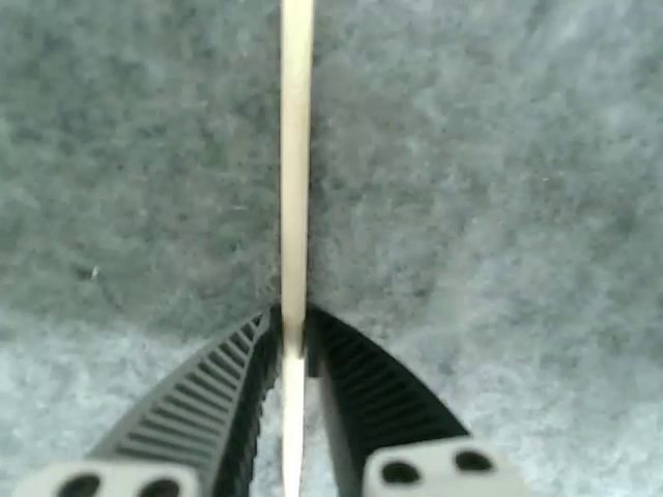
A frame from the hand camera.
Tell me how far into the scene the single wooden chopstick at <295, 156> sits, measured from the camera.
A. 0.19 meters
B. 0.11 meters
B

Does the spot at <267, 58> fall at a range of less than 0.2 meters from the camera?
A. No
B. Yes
B

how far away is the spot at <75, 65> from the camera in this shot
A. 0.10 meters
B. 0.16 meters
A

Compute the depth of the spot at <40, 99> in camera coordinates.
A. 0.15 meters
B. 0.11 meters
B

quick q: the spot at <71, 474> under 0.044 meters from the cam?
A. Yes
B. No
B

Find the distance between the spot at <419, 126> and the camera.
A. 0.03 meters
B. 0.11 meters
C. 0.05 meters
B

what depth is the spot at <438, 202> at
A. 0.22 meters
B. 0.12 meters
B

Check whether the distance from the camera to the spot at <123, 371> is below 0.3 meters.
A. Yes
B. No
A

